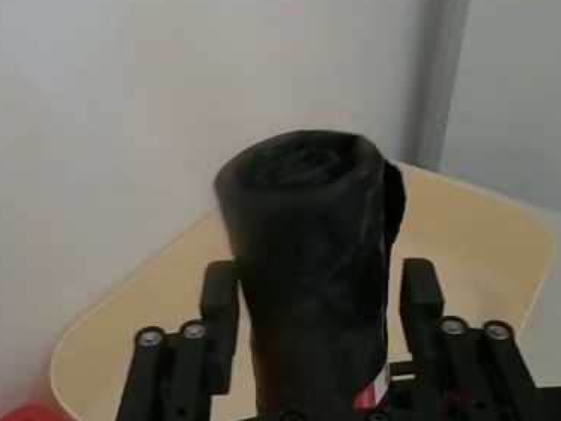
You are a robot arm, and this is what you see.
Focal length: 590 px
Measured from the camera, is the spot at pixel (15,382) farther than the spot at pixel (175,160)?
[a] No [b] Yes
Answer: [a]
Please determine whether the spot at pixel (6,176) is closer to the camera than the spot at pixel (53,358).
[a] No [b] Yes
Answer: [b]
Where along the depth axis is the spot at pixel (196,364), counting from the camera?
[a] 15 cm [b] 70 cm [c] 32 cm
Answer: [a]
How much distance separates the camera from the spot at pixel (221,245)?
[a] 54 cm [b] 34 cm
Answer: [a]
What depth does the camera see the spot at pixel (251,39) at?
[a] 76 cm [b] 49 cm
Answer: [b]
Distance from the spot at pixel (251,39) to the spot at pixel (53,358)?
[a] 29 cm [b] 14 cm
Answer: [a]
Please compute the straight-line distance between the spot at pixel (221,245) and the spot at pixel (175,160).
[a] 11 cm [b] 6 cm
Answer: [a]
